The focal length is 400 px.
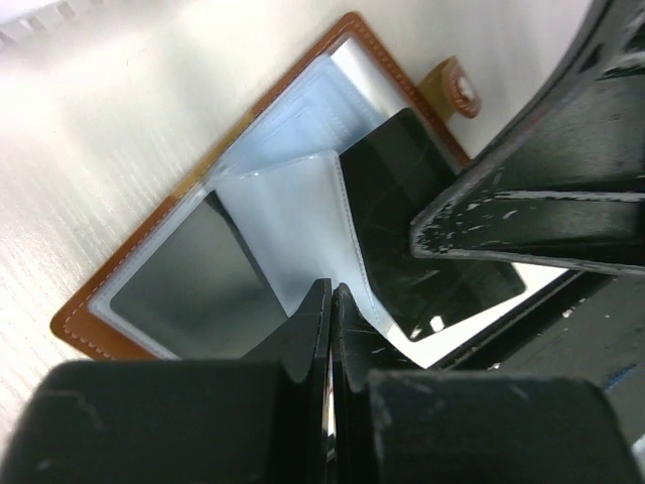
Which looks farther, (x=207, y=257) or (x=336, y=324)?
(x=207, y=257)

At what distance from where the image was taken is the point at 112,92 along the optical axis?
0.433 feet

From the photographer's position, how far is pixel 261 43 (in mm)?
146

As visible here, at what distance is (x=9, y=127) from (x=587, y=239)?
19.1 cm

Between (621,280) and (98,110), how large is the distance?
10.96 inches

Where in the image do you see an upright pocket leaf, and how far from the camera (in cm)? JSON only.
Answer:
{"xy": [293, 226], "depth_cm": 14.4}

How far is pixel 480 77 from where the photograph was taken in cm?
17.9

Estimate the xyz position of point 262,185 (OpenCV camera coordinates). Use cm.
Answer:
(-2.3, -2.1, 14.1)

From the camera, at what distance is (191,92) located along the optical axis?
0.461 ft

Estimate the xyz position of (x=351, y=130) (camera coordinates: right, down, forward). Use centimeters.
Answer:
(0.9, -4.4, 15.6)

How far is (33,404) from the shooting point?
32 mm

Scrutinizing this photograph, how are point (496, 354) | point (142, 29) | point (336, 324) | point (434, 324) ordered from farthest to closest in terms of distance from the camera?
point (496, 354) > point (434, 324) > point (142, 29) > point (336, 324)

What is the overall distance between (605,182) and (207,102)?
13.6 centimetres

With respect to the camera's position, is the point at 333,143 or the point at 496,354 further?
the point at 496,354

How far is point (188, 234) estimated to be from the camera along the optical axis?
146 millimetres

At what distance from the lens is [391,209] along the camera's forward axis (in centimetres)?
14.9

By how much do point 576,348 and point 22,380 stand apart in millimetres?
268

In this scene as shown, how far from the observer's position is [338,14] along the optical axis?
15.3 centimetres

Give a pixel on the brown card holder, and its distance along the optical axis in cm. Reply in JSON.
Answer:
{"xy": [83, 330], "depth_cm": 14.1}
